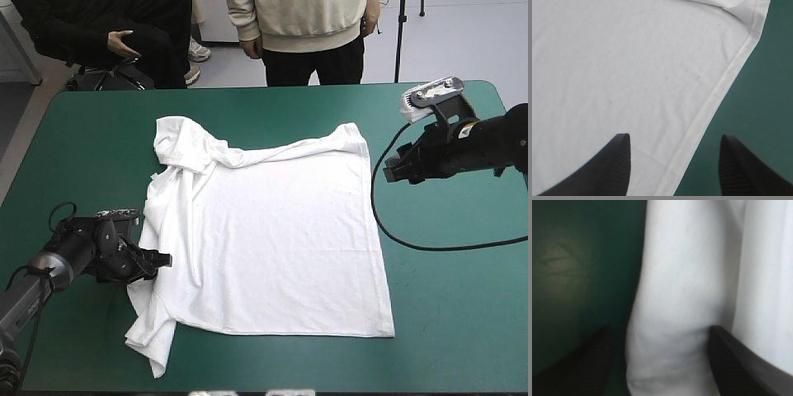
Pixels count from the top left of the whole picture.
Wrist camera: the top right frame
From where this photo was taken, how far away is the hem at (714, 102)?
Answer:
38.2 centimetres
please estimate depth for pixel (646, 39)
Answer:
41.4 centimetres
Depth estimate for pixel (724, 10), please.
Answer:
41.3 centimetres
Please report the distance between the lens and pixel (763, 35).
Answer:
39.7 centimetres
Guess how far pixel (727, 112) is from the lens.
Answer:
37.8 centimetres
How far is pixel (740, 67) from me, looking through this camera?
Answer:
39.0 centimetres
So is pixel (655, 181) further from the camera than 71 centimetres, would you say? Reply YES or NO.
Answer:
NO
How much distance separates the camera from pixel (594, 37)?
Answer:
42.4 centimetres
